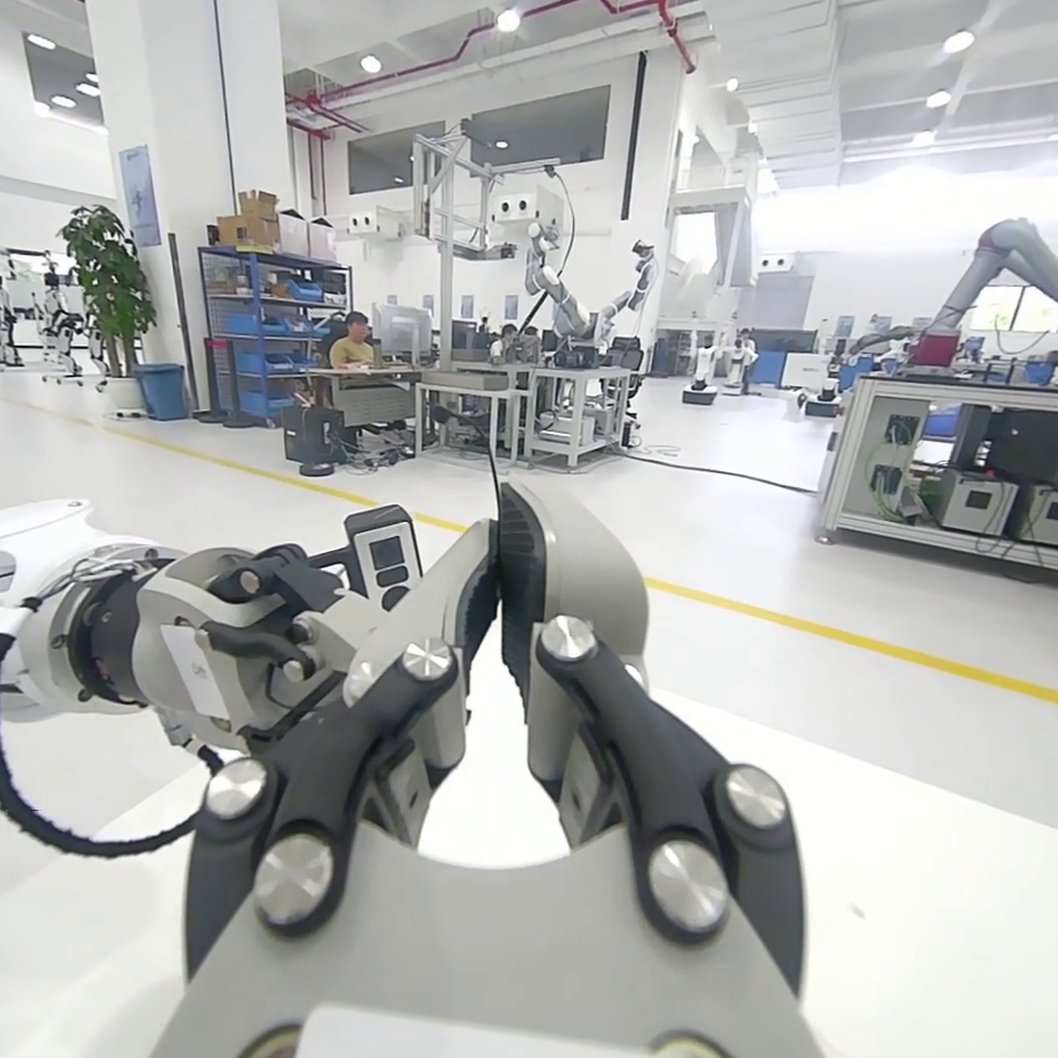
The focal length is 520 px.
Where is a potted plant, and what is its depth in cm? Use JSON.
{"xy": [100, 256], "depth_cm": 441.2}
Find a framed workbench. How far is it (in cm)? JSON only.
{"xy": [999, 463], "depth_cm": 272.2}
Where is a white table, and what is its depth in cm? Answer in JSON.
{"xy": [961, 986], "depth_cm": 33.8}
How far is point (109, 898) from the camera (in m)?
0.365
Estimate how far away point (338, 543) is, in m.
2.658
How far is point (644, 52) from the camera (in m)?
5.587
